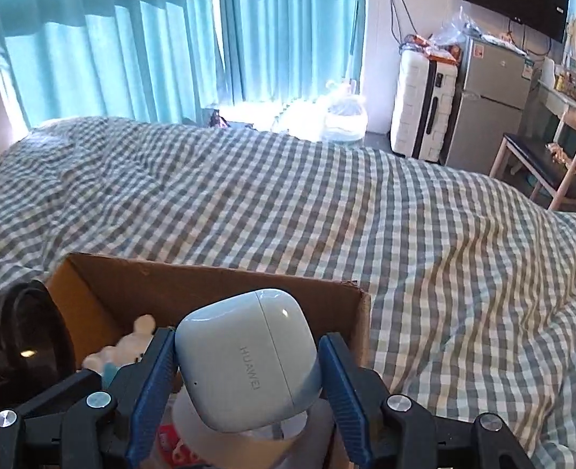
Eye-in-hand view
The point at (38, 380): more than 4.5 cm from the lens or not?
[1] No
[2] Yes
Answer: [2] Yes
Tell me how far into the scene the point at (212, 441) sits, measured from the camera.
[1] 9.2 cm
[2] 14.2 cm
[3] 22.0 cm
[4] 5.9 cm
Answer: [2] 14.2 cm
Which is the more faraway one, the point at (101, 82) or the point at (237, 51)?
[1] the point at (237, 51)
[2] the point at (101, 82)
Answer: [1] the point at (237, 51)
does the camera sit more than 60 cm from the point at (456, 171)
[1] Yes
[2] No
Answer: [2] No
Please determine whether the point at (494, 246) is closer to the camera than the point at (447, 86).
[1] No
[2] Yes
Answer: [2] Yes
If you stretched a string from the point at (456, 171) straight to the point at (38, 380), how long would it be?
[1] 50.8 cm
[2] 24.2 cm
[3] 35.0 cm
Answer: [1] 50.8 cm
